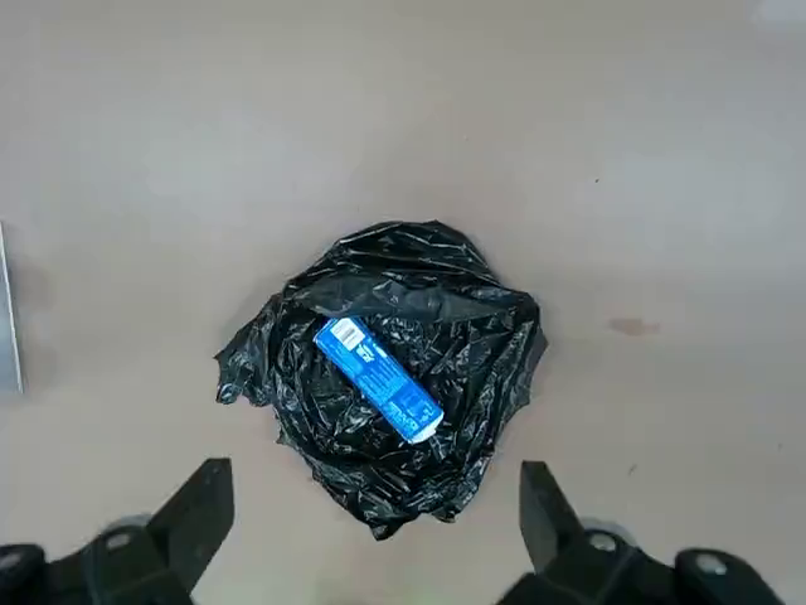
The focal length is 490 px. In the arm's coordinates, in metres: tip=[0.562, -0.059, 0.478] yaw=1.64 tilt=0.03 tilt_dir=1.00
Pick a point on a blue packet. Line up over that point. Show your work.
Blue packet: at (345, 339)
Where the gripper would land: (395, 310)
Error right in the image ≈ -0.060 m
Error up in the image ≈ -0.044 m
Image right, in the arm's axes = (cos(yaw), sin(yaw)) = (cos(1.64), sin(1.64)) = (-0.069, 0.998)
Image up, in the arm's axes = (-sin(yaw), cos(yaw)) = (-0.998, -0.069)
Move = error right · image right + error up · image up = -0.060 · (-0.069, 0.998) + (-0.044) · (-0.998, -0.069) = (0.048, -0.057) m
Target = tip + move = (0.562, -0.059) + (0.048, -0.057) = (0.610, -0.116) m
Length of the move = √(0.048² + (-0.057)²) = 0.075 m
Lined up already (within 0.02 m)? 0.075 ≥ 0.02, so no
